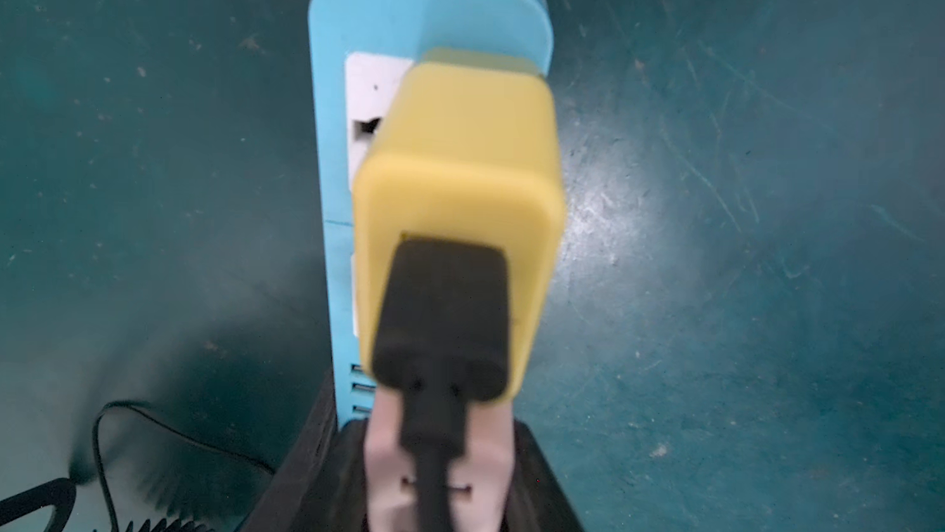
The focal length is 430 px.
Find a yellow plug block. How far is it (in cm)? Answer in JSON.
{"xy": [461, 149], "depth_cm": 6.5}
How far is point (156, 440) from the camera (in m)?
0.250
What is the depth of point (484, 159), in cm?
6.4
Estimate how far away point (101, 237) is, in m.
0.185
